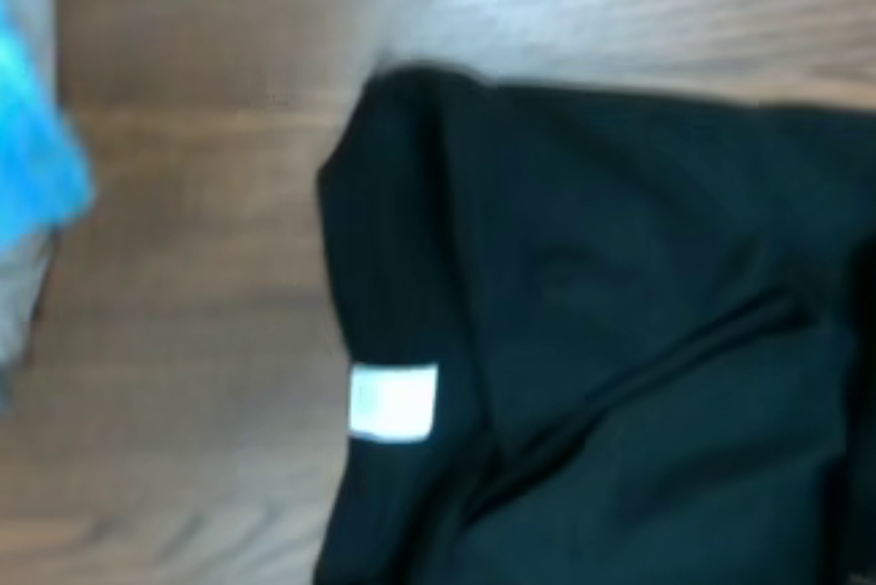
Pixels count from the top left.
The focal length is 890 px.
Q: What is the camera-frame offset (left/right, up/down, forward/back) of the dark fabric seen at x=831, y=341 relative to the white care tag seen at x=390, y=387?
A: Right by 0.168 metres, then up by 0.017 metres, then back by 0.001 metres.
Q: Looking at the gripper camera image, is the white care tag seen at x=390, y=387 wider than 0.06 metres? Answer yes or no.
A: No.
